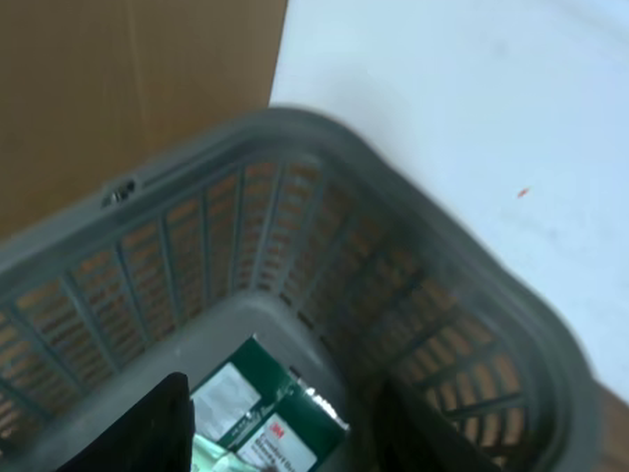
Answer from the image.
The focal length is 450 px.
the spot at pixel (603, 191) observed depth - 0.458 m
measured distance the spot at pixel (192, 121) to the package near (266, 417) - 0.358 m
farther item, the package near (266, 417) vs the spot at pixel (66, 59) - the package near (266, 417)
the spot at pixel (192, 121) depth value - 0.558 m
